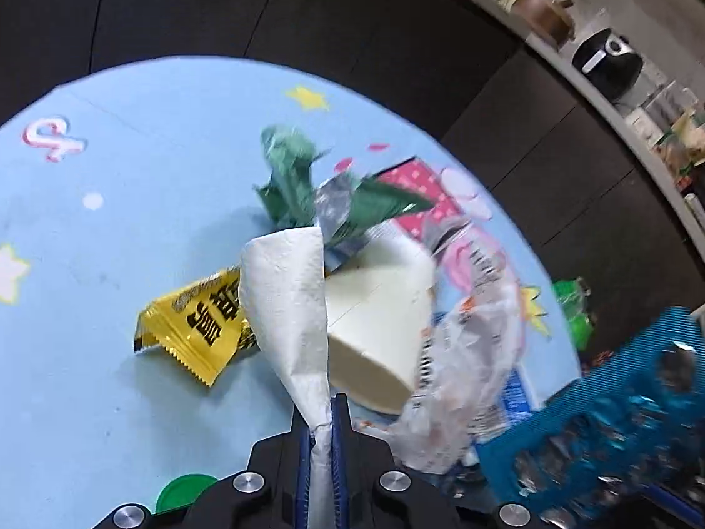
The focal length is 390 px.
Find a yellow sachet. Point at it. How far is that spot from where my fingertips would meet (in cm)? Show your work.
Where the fingertips would meet: pixel (320, 418), depth ~ 13.1 cm
Yellow sachet: pixel (199, 324), depth ~ 16.2 cm
Ahead = object depth - fingertip depth = 16.2 - 13.1 = 3.1 cm
Right of the fingertips ~ -5.3 cm
Down from the fingertips ~ -3.2 cm
Total distance = sqrt(ahead**2 + right**2 + down**2) = sqrt(3.1**2 + (-5.3)**2 + (-3.2)**2) = 6.9 cm
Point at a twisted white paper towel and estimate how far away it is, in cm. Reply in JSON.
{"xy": [283, 296], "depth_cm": 11.4}
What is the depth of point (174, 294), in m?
0.15
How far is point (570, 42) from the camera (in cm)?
106.1
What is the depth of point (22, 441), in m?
0.12
